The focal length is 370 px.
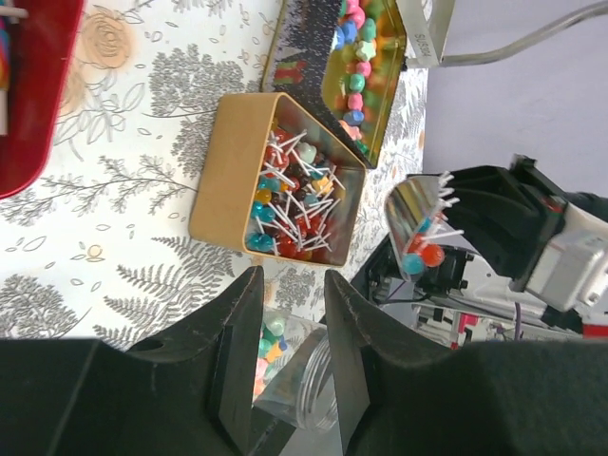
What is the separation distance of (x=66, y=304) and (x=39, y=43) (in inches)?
5.16

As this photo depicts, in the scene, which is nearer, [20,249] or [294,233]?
[20,249]

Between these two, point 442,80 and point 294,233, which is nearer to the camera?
point 294,233

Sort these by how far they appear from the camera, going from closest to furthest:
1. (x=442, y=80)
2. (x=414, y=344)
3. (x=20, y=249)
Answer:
(x=414, y=344) < (x=20, y=249) < (x=442, y=80)

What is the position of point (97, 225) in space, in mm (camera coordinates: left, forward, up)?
(113, 210, 3)

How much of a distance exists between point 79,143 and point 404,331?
0.190 metres

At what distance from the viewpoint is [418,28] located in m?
0.465

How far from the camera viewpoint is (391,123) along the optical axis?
60.6cm

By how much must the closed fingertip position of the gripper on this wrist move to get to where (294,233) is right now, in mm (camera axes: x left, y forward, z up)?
(0, 215, 16)

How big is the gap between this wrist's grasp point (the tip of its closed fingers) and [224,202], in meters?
0.124

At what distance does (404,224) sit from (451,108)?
64.2 centimetres

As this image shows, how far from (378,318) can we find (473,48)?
2.625ft

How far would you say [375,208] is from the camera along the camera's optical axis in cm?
61.3

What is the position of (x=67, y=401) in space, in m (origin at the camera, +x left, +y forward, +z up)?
(0.019, 0.030, -0.014)

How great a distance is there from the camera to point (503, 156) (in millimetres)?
775

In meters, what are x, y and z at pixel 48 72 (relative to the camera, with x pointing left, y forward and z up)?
(0.089, 0.133, 0.057)

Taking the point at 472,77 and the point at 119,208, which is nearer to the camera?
the point at 119,208

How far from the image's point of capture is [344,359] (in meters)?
0.083

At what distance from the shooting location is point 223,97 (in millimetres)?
272

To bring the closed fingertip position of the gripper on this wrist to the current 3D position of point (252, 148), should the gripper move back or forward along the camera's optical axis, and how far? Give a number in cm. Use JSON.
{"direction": "forward", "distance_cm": 10.3}

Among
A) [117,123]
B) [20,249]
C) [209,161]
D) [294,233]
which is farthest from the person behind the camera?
[294,233]

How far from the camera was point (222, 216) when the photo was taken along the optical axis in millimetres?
257

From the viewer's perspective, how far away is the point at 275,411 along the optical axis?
30.7cm

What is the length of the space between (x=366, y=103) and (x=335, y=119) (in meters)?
0.161

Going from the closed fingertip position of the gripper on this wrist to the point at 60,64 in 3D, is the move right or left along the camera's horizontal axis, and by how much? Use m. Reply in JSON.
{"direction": "left", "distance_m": 0.081}

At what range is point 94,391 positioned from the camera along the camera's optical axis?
3.1 centimetres

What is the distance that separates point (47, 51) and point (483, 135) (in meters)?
0.815
